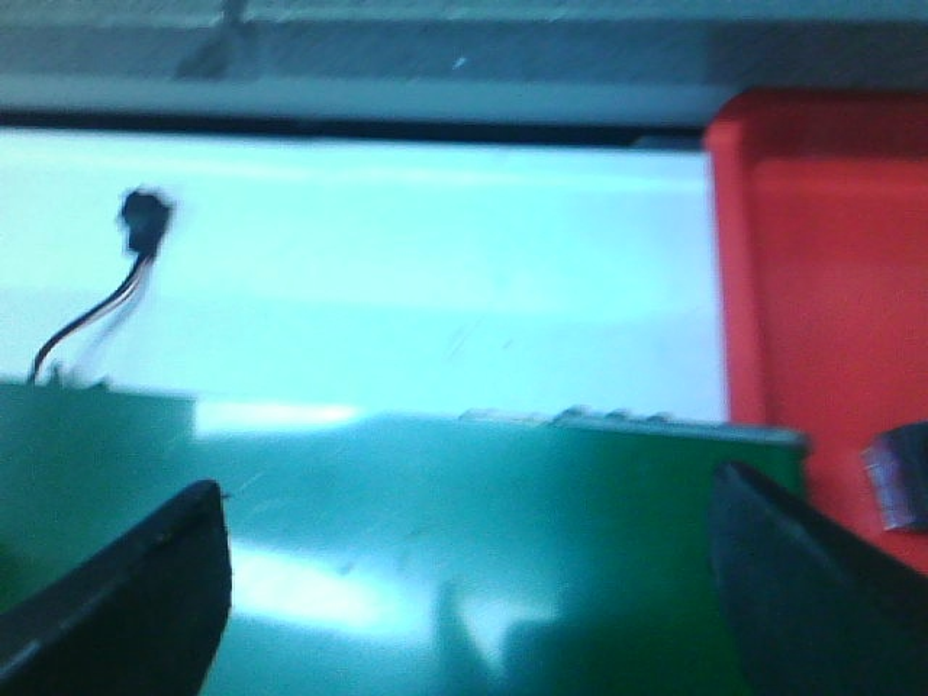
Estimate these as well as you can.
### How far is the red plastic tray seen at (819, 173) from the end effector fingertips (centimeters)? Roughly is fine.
30

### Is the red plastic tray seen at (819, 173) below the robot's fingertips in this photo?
no

